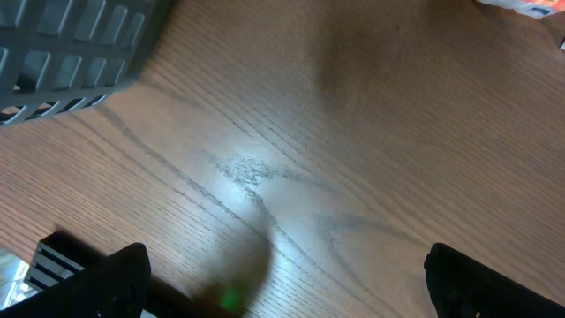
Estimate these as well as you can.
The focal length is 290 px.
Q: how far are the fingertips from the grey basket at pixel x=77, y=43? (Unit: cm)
Approx. 16.3 centimeters
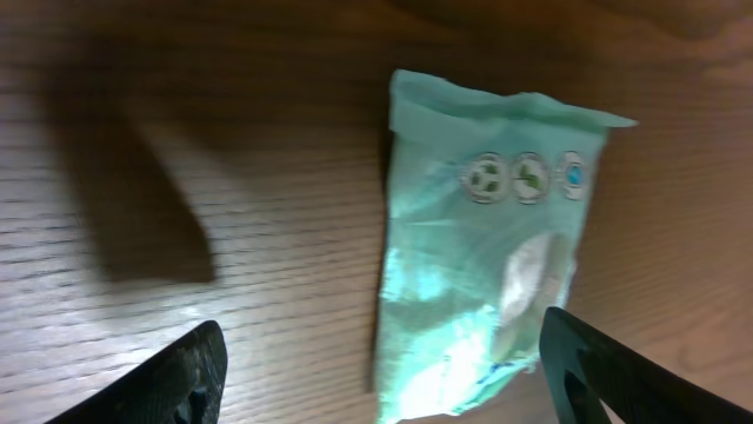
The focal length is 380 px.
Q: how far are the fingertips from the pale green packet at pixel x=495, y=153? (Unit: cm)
Approx. 7.3 centimeters
